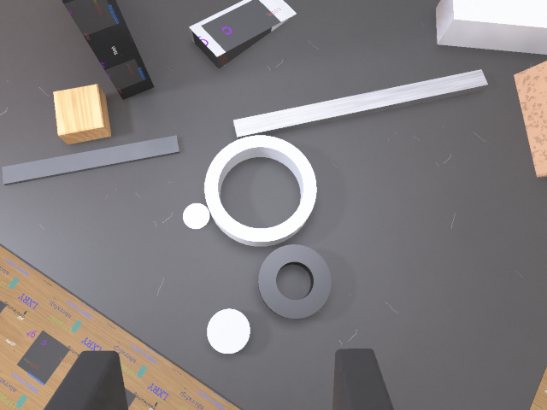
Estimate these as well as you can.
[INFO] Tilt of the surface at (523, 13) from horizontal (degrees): 0 degrees
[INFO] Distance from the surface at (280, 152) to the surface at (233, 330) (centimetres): 16.0 cm
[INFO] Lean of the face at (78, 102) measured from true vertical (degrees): 90 degrees
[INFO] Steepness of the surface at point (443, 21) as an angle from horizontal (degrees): 90 degrees
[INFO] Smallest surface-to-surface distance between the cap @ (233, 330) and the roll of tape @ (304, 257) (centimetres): 2.0 cm
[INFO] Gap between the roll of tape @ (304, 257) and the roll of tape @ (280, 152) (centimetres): 0.6 cm
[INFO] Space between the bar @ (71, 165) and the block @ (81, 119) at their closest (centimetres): 1.2 cm
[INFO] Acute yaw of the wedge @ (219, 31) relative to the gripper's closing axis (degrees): 41 degrees
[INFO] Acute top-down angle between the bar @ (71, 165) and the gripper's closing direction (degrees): 12 degrees
